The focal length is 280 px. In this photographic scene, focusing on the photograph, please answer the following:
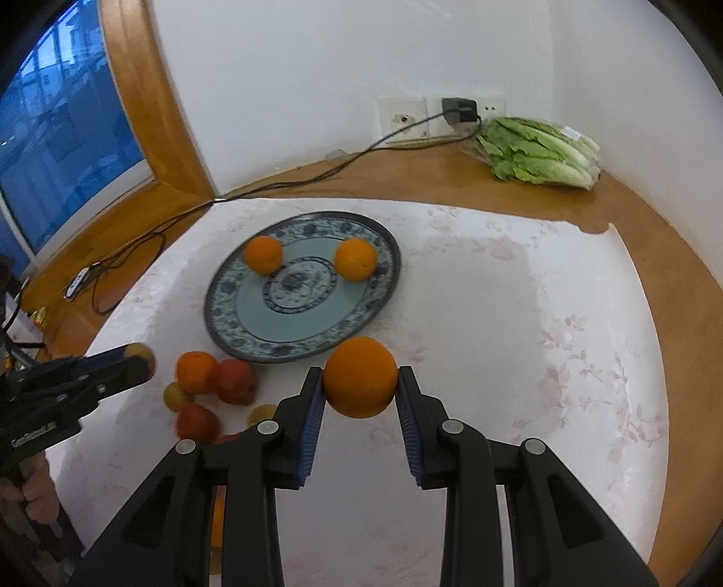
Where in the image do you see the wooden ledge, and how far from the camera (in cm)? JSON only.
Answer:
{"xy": [451, 176], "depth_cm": 34.9}

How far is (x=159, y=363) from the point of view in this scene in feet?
0.68

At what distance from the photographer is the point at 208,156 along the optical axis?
39.5 centimetres

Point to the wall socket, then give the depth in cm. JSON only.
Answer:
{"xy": [492, 107], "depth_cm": 41.1}

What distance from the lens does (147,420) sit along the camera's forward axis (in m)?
0.17

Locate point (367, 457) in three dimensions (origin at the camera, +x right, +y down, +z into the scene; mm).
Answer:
(3, 89, 144)

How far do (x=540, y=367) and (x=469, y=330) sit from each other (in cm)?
5.8

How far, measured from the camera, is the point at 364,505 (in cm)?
12.5

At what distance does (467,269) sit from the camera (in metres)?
0.22

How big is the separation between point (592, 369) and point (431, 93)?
50.1 cm

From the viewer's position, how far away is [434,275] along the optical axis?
8.86 inches

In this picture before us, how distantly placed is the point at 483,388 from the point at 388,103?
47.5 centimetres

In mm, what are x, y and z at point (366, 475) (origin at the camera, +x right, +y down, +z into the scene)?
(3, 97, 137)

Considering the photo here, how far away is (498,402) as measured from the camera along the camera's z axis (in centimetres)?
14.8

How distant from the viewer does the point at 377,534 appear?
112 millimetres

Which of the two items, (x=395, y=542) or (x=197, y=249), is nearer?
(x=395, y=542)

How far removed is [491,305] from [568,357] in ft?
0.23

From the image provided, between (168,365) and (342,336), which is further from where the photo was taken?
(168,365)

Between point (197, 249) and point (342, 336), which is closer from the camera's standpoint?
point (342, 336)
